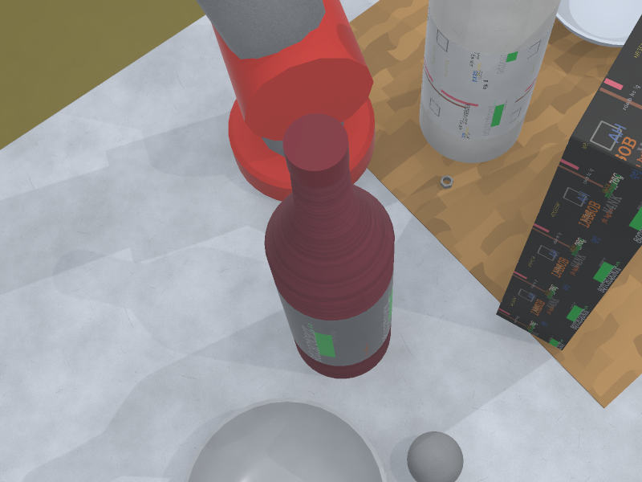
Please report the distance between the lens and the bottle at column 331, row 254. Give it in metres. 0.448 m
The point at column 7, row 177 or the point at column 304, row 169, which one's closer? the point at column 304, row 169
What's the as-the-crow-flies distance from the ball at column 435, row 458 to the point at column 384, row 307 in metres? 0.121 m
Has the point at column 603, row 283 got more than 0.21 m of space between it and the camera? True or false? true
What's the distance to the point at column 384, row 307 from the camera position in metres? 0.539 m
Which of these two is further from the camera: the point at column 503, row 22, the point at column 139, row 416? the point at column 139, row 416
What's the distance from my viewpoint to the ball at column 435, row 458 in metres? 0.579 m
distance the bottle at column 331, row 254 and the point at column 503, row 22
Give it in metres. 0.202 m
